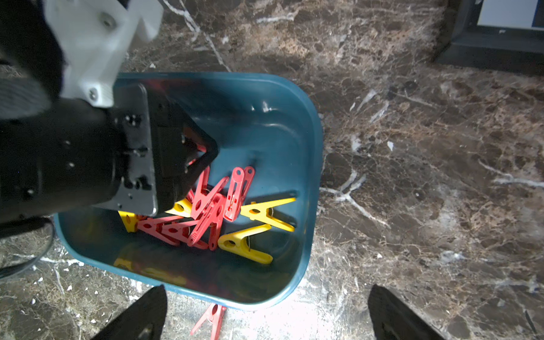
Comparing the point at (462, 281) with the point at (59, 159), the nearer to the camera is the point at (59, 159).
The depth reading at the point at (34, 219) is 3.3 inches.
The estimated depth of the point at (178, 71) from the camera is 9.9 inches.
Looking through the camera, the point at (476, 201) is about 7.1 inches away.
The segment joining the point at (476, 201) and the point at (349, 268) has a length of 4.7 inches.
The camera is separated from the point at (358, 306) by 7.4 inches.
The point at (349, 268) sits 7.6 inches from the camera.
